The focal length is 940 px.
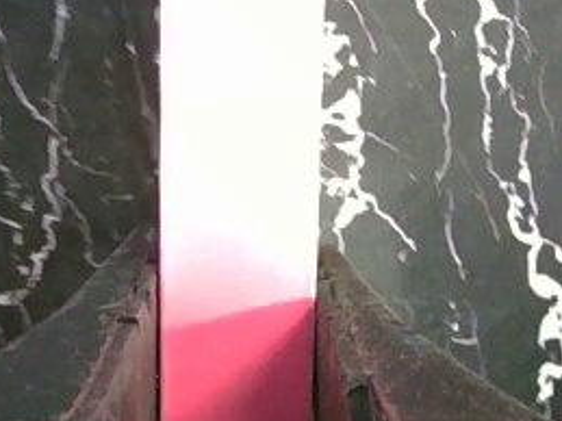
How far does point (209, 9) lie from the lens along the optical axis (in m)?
0.111

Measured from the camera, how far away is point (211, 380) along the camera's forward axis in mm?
125

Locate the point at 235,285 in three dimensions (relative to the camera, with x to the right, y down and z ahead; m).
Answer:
(-0.006, 0.009, 0.121)

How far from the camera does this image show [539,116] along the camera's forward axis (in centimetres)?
52.7

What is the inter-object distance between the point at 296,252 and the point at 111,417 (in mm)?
42

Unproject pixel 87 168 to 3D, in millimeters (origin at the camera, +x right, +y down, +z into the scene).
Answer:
(-87, -19, 421)

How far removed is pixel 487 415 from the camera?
8.1 cm

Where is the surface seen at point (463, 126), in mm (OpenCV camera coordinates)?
(98, -46, 507)

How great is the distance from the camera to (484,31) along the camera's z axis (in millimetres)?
499

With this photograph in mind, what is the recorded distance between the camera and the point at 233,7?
0.364 ft

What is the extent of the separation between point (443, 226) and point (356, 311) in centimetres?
41.2

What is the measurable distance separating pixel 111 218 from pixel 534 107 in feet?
0.807

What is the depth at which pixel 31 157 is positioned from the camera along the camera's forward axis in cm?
40.9

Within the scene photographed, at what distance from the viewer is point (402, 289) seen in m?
0.514

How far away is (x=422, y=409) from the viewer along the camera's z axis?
83mm
